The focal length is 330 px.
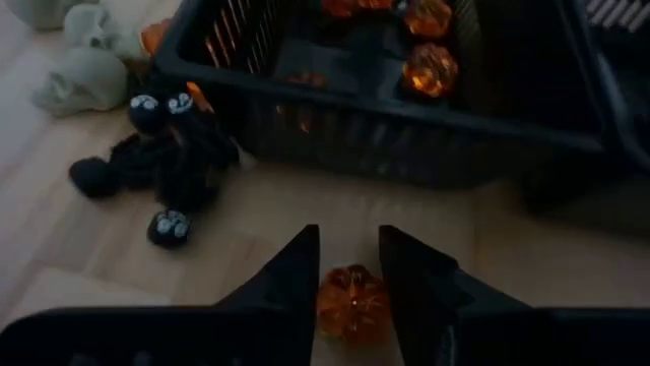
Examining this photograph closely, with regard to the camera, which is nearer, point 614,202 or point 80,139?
point 614,202

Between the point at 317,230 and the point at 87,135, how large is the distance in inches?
3.87

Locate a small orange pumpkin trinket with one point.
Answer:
(353, 303)

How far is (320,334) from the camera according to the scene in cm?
10.0

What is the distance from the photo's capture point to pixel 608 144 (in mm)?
79

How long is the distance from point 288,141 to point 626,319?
88mm

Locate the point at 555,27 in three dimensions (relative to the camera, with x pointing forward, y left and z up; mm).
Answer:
(107, -75, 52)

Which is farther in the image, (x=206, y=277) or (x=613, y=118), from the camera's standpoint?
(x=206, y=277)

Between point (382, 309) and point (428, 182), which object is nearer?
point (382, 309)

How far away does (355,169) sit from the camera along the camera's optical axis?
4.81 inches

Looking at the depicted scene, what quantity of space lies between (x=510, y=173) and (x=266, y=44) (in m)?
0.108

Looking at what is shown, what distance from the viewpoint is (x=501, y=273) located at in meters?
0.116

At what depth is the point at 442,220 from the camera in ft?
0.406

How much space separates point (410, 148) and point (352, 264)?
43 mm

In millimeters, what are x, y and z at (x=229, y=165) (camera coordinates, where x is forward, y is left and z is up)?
(121, 36, 8)

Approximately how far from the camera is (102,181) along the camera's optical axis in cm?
10.8

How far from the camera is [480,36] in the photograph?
15.8cm

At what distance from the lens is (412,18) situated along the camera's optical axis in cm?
17.0
